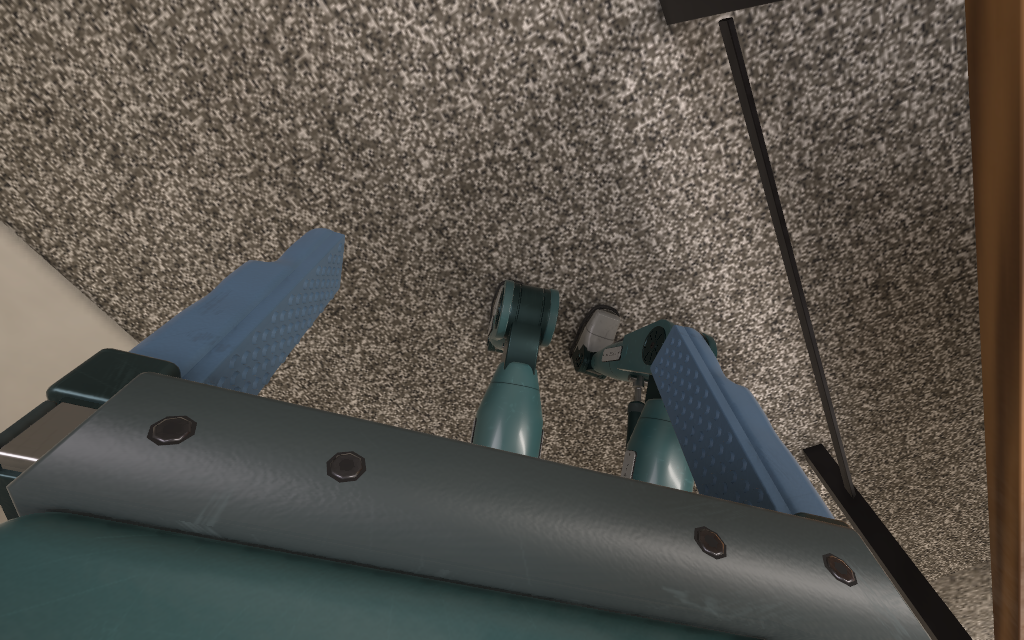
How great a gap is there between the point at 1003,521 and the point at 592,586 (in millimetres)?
734

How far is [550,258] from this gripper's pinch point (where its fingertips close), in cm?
103.9

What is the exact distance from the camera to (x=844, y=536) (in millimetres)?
72

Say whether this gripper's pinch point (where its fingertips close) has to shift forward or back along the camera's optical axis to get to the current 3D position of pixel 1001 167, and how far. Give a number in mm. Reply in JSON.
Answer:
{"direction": "forward", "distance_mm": 162}

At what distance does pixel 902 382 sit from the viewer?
1350 mm

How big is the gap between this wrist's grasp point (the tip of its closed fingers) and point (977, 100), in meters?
0.384

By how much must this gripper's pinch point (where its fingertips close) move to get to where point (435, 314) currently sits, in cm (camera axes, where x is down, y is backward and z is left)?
(-1.1, -111.5, 21.3)

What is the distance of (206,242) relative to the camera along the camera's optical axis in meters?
1.174

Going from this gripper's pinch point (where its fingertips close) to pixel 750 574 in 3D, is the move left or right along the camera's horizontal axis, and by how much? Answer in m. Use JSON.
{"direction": "right", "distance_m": 0.033}

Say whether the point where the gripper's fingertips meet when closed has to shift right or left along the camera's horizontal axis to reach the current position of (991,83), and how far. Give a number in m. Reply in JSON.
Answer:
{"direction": "right", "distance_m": 0.313}

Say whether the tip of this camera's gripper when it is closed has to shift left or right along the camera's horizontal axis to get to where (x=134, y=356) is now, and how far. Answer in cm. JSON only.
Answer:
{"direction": "left", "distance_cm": 6.0}

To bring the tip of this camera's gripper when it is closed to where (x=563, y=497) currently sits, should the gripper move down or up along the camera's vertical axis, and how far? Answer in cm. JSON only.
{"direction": "down", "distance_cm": 2.9}

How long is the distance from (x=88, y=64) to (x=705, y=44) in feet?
4.296

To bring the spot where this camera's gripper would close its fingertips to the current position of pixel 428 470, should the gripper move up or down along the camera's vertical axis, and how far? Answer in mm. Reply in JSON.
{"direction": "down", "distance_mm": 25}

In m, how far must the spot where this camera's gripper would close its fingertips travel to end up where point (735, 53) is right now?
0.829

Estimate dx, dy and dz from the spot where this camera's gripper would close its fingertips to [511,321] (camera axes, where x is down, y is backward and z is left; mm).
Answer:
(7, -596, 0)

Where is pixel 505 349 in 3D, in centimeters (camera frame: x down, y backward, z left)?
(5.0, -77.0, 1.1)

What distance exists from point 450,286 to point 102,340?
3.211ft

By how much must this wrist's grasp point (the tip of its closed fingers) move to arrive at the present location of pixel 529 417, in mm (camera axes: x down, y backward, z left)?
(156, -550, -28)

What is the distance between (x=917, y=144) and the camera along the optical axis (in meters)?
1.018
